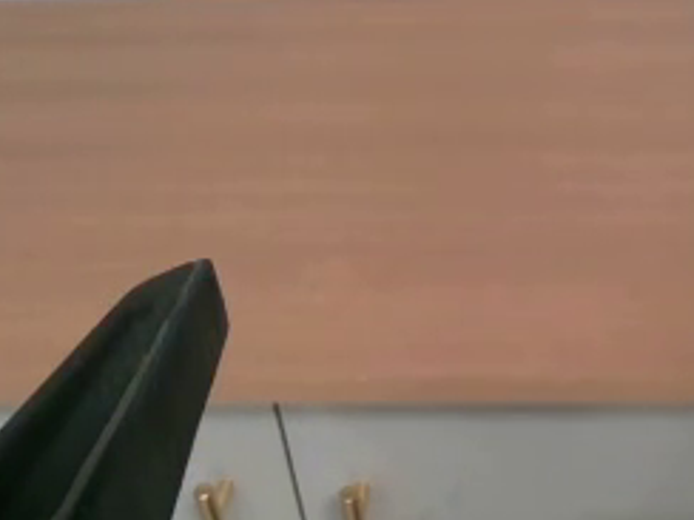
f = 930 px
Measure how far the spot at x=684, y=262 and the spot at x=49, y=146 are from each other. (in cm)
46.8 cm.

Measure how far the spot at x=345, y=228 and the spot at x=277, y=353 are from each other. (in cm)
12.4 cm.

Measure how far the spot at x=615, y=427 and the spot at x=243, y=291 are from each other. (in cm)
22.1 cm.

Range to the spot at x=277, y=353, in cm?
49.1 cm.

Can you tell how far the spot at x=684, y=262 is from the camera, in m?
0.517 m.

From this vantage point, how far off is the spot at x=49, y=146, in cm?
73.4 cm.

